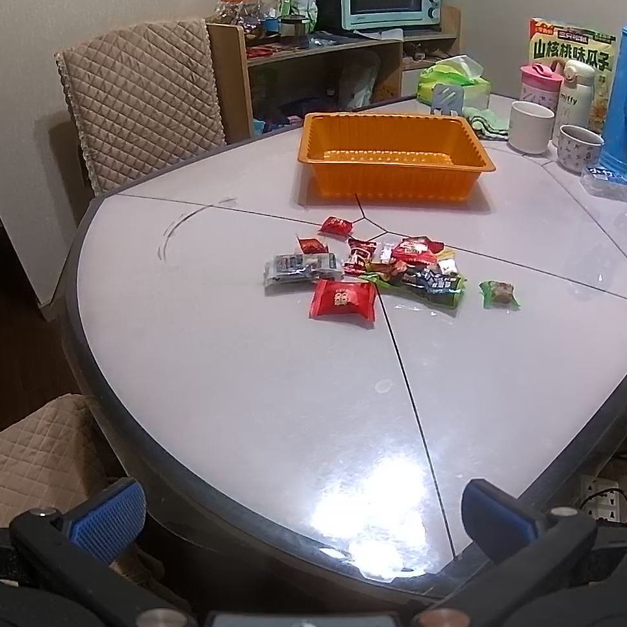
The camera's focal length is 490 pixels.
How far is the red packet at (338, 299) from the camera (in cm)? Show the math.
Real span ≈ 6.5 cm
Edges: (313, 297), (374, 302)
Apparent span = √((374 - 313)² + (302 - 297)²) = 61 px
Distance from the camera = focal length × real span / apparent span = 490 × 6.5 / 61 = 52.2 cm
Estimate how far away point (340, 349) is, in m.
0.481
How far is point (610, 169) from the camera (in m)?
0.732
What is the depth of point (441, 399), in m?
0.434
